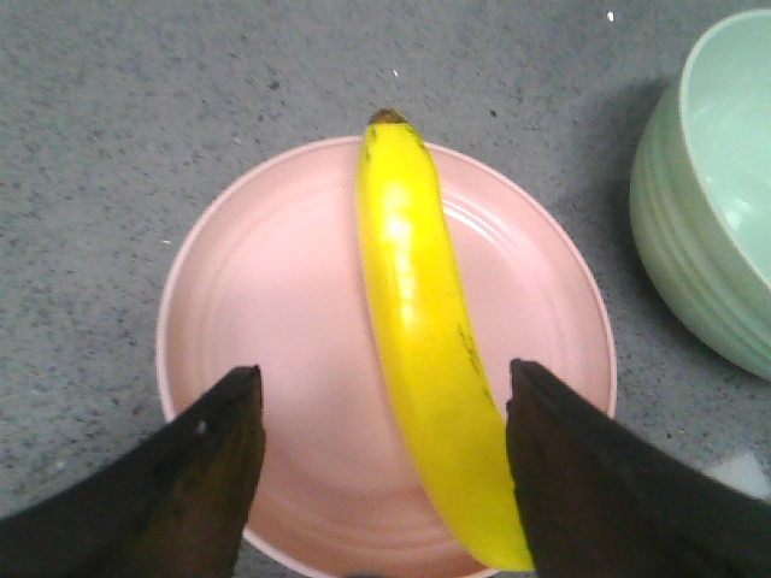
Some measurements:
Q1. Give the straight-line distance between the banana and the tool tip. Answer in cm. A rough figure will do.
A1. 10 centimeters away.

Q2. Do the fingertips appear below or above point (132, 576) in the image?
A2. In the image, the fingertips are above point (132, 576).

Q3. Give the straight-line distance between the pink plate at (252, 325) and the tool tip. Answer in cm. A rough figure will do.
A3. 15 centimeters away.

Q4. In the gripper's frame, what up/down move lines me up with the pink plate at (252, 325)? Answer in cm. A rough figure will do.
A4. Move 4 centimeters down.

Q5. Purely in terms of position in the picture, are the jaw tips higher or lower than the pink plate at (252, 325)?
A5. The jaw tips are lower in the picture.

